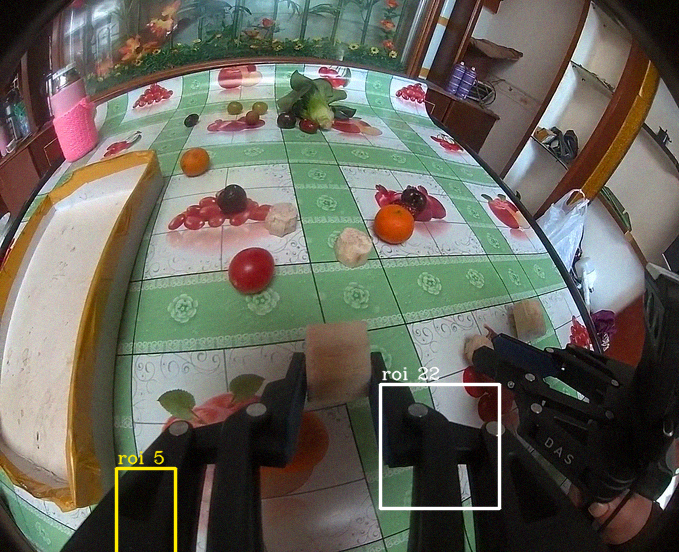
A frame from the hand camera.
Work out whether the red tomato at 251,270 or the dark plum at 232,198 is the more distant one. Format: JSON {"answer": "dark plum"}
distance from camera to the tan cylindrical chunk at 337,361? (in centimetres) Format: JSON {"answer_cm": 10.1}
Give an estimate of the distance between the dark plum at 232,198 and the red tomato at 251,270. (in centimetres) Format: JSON {"answer_cm": 8.0}
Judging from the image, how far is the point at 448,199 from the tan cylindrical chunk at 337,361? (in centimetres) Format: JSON {"answer_cm": 27.6}
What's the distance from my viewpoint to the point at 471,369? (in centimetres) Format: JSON {"answer_cm": 17.3}
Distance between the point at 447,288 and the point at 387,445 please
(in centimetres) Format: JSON {"answer_cm": 17.2}
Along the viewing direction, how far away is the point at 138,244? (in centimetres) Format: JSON {"answer_cm": 17.0}
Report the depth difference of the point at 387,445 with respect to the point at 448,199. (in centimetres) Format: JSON {"answer_cm": -22.2}
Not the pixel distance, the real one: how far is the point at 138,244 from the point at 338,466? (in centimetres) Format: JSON {"answer_cm": 22.1}
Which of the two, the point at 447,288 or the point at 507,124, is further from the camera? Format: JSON {"answer": "point at 507,124"}
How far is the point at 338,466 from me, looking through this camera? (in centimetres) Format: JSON {"answer_cm": 12.6}
